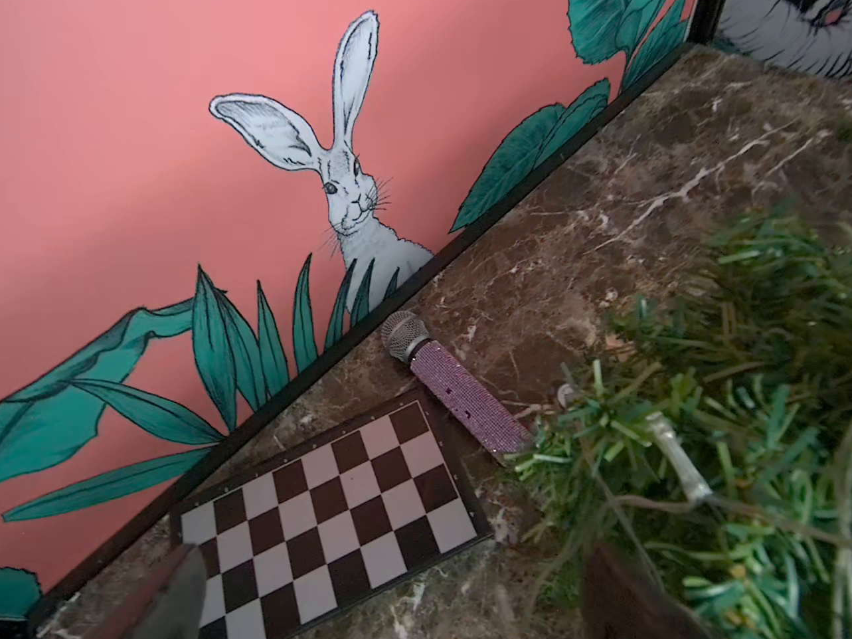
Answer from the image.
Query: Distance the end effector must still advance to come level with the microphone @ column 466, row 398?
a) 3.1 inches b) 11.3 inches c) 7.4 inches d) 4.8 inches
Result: b
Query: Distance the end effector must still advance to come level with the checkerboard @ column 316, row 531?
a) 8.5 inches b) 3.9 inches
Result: a
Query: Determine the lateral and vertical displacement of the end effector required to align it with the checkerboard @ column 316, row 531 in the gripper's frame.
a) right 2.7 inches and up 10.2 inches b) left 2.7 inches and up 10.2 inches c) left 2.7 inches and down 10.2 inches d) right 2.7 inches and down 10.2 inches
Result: c
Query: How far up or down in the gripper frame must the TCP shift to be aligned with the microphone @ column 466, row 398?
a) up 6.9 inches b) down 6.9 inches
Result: b
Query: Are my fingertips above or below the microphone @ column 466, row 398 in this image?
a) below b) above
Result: a
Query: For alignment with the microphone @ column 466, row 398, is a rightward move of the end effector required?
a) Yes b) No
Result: a
